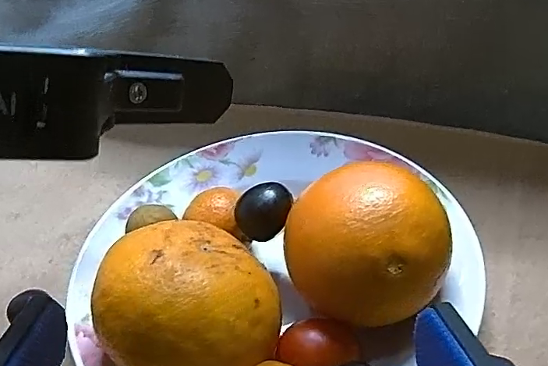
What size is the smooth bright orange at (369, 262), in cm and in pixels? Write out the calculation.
Actual span ≈ 6.1 cm
Edges: (359, 162), (376, 327)
Span in pixels = √((376 - 359)² + (327 - 162)²) = 166 px
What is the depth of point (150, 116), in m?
0.126
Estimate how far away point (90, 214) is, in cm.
28.3
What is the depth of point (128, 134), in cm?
33.9
